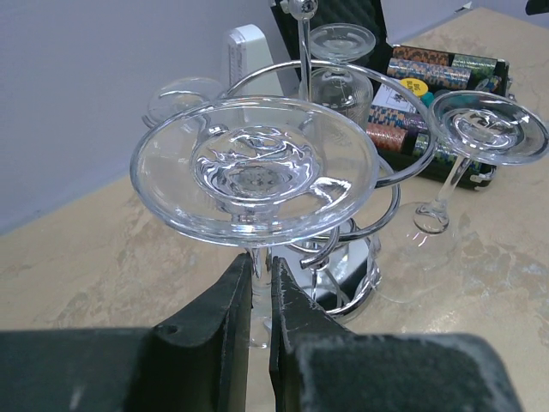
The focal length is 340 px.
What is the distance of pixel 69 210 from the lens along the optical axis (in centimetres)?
49.9

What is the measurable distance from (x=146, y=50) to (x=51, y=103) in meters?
0.147

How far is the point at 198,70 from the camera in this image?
53.2 centimetres

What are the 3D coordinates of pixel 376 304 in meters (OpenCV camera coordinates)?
(0.108, 0.108, 0.376)

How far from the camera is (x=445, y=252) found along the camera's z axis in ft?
1.336

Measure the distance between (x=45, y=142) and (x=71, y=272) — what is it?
0.191m

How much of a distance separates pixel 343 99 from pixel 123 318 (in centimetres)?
34.1

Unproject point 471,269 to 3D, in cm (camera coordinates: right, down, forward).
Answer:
(22.6, 7.1, 39.1)

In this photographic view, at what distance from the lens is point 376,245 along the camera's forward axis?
419mm

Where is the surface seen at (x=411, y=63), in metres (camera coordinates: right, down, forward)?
(0.229, -0.254, 0.580)

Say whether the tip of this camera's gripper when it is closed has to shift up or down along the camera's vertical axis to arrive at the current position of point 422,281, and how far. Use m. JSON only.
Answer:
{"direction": "down", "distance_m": 0.060}

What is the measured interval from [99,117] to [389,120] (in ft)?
1.410

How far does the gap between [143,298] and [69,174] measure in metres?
0.257

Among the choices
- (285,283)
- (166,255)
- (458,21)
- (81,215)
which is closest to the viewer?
(285,283)

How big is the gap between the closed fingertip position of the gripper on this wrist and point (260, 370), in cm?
24.2

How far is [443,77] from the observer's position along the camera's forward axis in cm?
55.9

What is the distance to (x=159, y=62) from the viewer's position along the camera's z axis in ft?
1.613

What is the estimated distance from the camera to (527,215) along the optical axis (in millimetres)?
428

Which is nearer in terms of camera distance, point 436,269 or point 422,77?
point 436,269

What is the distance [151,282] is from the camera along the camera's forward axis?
1.359 ft

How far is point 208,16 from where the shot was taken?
492 mm

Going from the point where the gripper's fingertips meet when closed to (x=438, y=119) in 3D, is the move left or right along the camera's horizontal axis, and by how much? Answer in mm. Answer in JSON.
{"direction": "right", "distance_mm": 107}

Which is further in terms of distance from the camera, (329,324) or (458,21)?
(458,21)

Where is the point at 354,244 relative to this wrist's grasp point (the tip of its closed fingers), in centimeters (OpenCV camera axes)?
(9.7, 1.8, 25.2)

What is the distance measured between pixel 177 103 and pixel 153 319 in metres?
0.262

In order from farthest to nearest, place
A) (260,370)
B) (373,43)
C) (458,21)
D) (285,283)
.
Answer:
(458,21), (260,370), (373,43), (285,283)

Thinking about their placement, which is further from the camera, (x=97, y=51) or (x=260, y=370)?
(x=97, y=51)
